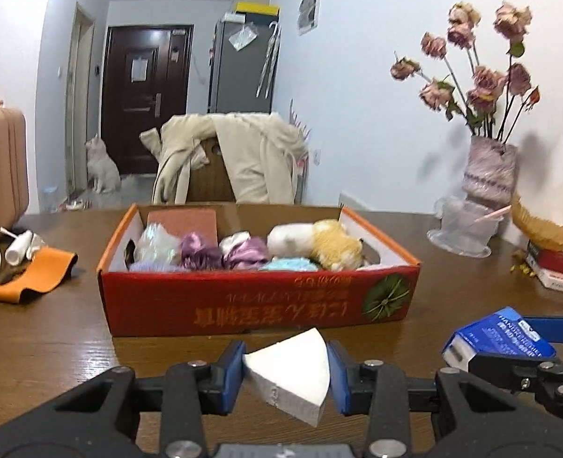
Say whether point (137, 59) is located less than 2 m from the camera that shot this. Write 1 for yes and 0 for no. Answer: 0
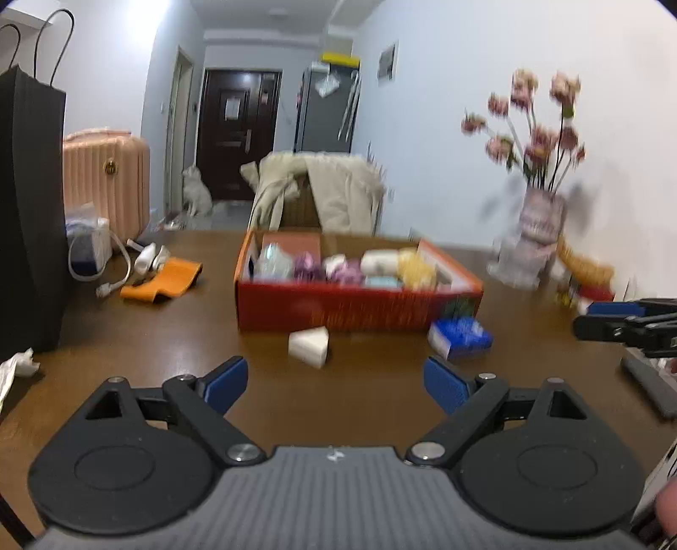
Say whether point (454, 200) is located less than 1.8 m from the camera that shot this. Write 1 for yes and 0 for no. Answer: 1
